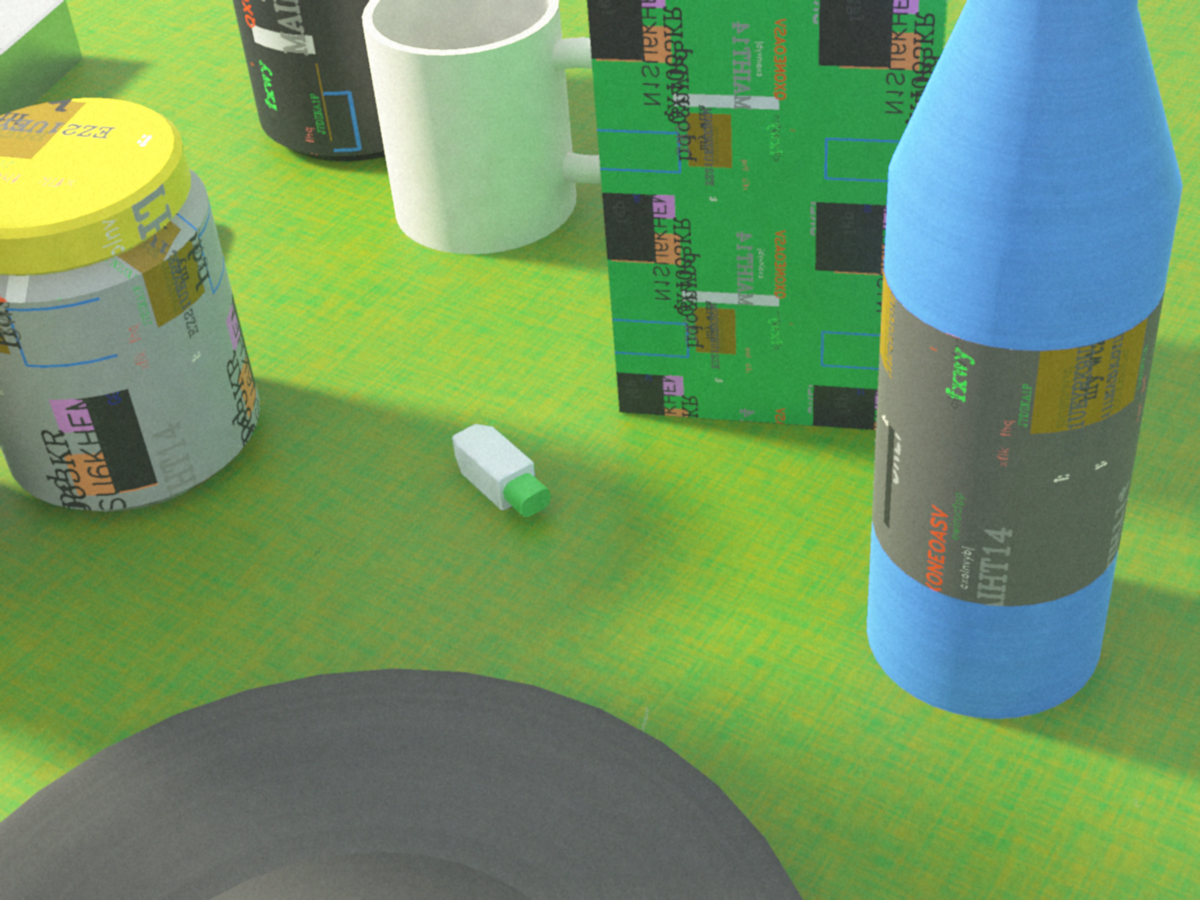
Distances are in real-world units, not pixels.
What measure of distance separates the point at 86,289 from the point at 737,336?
18.2 cm

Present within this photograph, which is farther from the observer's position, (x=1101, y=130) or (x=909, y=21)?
(x=909, y=21)

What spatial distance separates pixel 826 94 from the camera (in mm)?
442

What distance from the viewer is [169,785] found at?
1.343 ft

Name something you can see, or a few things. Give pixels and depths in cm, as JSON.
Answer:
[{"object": "mug", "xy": [477, 119], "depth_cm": 56.5}]

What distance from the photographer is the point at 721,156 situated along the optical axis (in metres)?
0.460

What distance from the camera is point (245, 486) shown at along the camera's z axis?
1.682 ft

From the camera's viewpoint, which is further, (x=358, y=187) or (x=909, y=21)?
(x=358, y=187)

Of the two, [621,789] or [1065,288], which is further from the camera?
[621,789]

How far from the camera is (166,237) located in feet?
1.527

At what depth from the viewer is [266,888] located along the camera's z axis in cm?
39.7

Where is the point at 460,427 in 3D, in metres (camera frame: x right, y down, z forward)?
(-0.043, -0.007, 0.527)

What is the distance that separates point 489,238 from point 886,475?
9.25 inches

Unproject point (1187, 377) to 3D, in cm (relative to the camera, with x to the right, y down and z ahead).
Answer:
(17.9, -2.2, 52.1)

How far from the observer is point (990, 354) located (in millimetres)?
354

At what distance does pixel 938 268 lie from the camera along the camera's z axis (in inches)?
13.77

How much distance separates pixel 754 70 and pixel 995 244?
0.408 feet

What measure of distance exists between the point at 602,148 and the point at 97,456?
0.168 meters
